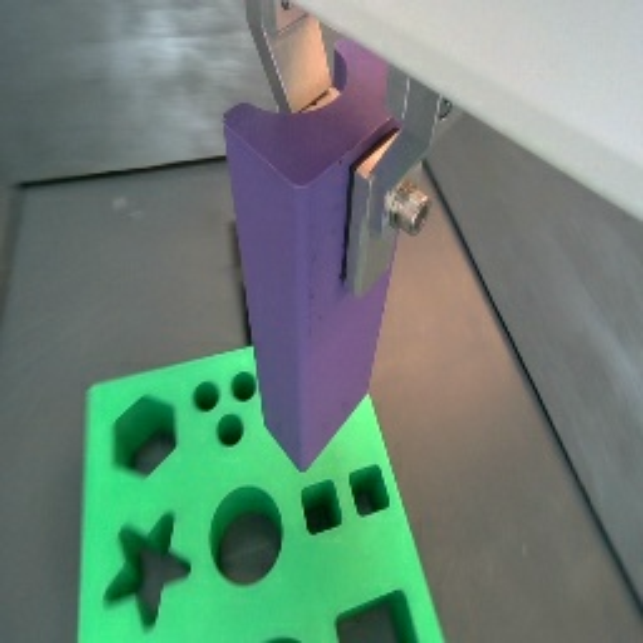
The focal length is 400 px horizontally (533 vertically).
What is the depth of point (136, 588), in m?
0.291
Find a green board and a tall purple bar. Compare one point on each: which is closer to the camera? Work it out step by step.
Green board: at (184, 470), depth: about 29.9 cm
Tall purple bar: at (315, 342), depth: about 15.8 cm
Compare the depths: 15.8 < 29.9
Closer to the camera: tall purple bar
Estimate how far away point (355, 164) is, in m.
0.120
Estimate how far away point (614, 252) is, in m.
0.386
